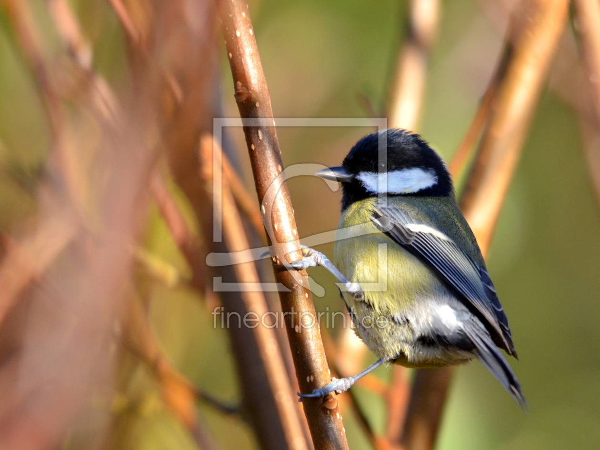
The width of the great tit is 5.2 cm.
